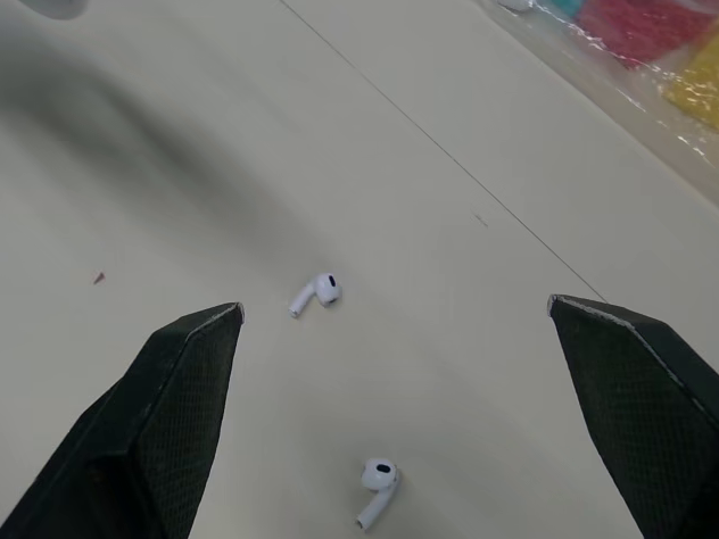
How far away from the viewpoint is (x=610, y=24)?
37.5 cm

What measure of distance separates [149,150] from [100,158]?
27 mm

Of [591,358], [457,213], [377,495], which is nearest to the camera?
[591,358]

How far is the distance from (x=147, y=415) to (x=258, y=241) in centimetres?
19.9

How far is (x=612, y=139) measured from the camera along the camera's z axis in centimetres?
35.2

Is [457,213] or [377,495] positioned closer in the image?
[377,495]

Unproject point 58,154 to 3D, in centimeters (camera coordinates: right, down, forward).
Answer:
(-17.2, -6.6, 25.2)

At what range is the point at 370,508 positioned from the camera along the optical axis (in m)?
0.20

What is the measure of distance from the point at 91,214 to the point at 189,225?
51 mm

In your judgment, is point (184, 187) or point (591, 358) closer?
point (591, 358)

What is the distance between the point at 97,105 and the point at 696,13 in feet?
1.54

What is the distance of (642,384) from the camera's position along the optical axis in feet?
0.23

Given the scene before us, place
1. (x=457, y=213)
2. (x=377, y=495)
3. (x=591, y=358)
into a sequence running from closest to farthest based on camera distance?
(x=591, y=358) → (x=377, y=495) → (x=457, y=213)

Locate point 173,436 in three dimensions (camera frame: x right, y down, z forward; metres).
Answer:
(-0.028, 0.025, 0.066)

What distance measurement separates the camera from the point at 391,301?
25.2cm

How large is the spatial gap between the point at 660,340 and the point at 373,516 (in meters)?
0.17

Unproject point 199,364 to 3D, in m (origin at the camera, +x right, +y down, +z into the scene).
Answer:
(-0.027, 0.016, 0.076)

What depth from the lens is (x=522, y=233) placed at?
29.4cm

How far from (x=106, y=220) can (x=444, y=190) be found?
0.20 meters

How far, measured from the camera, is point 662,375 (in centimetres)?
6.5

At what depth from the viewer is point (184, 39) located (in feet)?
1.01

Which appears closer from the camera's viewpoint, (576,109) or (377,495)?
(377,495)

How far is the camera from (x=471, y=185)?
303 mm
